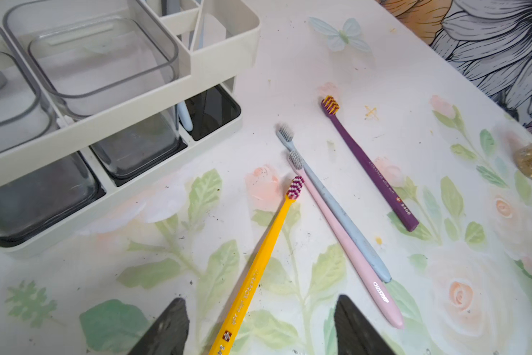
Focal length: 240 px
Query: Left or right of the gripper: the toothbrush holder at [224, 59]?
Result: Left.
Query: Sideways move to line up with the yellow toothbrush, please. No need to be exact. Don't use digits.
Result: Left: ten millimetres.
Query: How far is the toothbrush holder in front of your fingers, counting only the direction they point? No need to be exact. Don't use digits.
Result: One hundred thirty-one millimetres.
